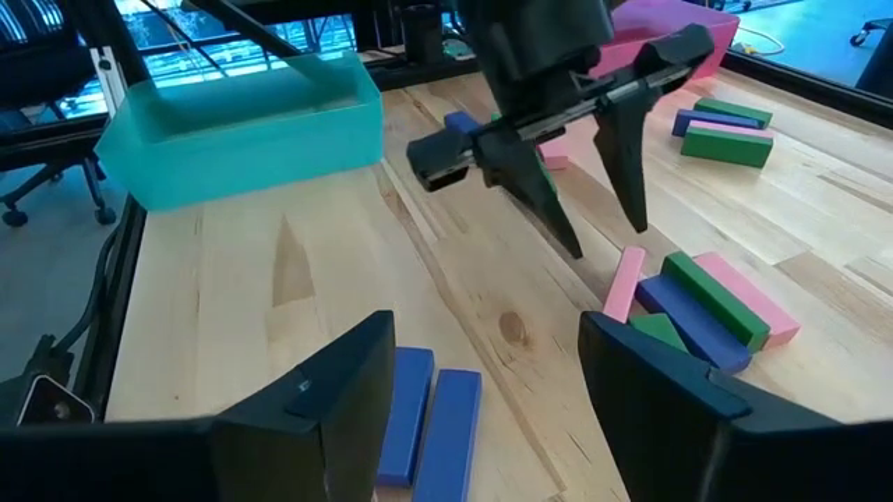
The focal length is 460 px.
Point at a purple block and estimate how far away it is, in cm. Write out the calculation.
Pixel: (662, 294)
Opposite edges: (646, 280), (740, 370)
Size in pixels = √((740 - 646)² + (370 - 280)²) = 130 px
Real size ≈ 7.5 cm
Distance from the camera = focal length × real size / size in pixels = 460 × 7.5 / 130 = 26.5 cm
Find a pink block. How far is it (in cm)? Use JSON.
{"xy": [783, 325], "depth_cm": 26.4}
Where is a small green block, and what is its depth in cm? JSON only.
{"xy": [652, 320], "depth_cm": 27.7}
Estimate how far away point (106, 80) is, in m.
0.477
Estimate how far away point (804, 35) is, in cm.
309.1
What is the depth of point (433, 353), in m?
0.271
